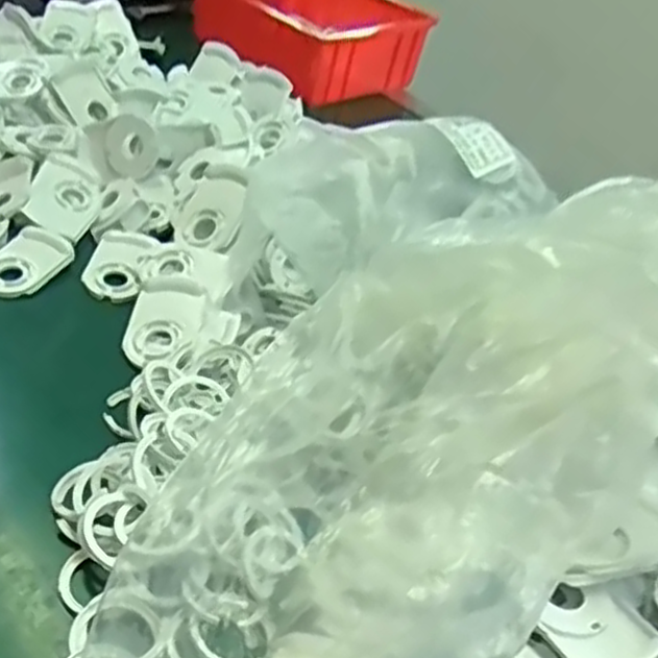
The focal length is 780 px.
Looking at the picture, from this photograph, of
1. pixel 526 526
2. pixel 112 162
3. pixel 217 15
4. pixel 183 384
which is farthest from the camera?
pixel 217 15

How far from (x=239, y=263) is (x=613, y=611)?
1.217ft

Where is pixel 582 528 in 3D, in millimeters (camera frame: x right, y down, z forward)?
(125, 102, 411)

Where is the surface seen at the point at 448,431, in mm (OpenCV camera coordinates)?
(66, 61, 465)

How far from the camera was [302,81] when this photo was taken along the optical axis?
45.19 inches

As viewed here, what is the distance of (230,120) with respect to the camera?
2.707ft

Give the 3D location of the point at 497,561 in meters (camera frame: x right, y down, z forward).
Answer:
(0.084, 0.118, 0.399)

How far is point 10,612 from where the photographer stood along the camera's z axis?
0.388 metres

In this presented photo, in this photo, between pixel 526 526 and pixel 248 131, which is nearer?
pixel 526 526

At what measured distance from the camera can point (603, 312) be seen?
482mm

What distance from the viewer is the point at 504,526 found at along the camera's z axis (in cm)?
41.2

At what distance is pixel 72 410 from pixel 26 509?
3.85 inches

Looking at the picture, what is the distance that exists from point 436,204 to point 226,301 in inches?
7.52

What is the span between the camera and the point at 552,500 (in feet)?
1.408

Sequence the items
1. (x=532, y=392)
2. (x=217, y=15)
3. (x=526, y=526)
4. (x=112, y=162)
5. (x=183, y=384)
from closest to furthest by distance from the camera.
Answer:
(x=526, y=526) → (x=532, y=392) → (x=183, y=384) → (x=112, y=162) → (x=217, y=15)

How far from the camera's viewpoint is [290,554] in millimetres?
451

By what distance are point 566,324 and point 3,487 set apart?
349 mm

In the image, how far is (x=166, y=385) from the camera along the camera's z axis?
545 mm

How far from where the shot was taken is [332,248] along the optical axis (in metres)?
0.639

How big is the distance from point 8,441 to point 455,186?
0.418m

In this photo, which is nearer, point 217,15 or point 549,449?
point 549,449

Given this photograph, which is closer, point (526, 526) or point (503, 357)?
point (526, 526)
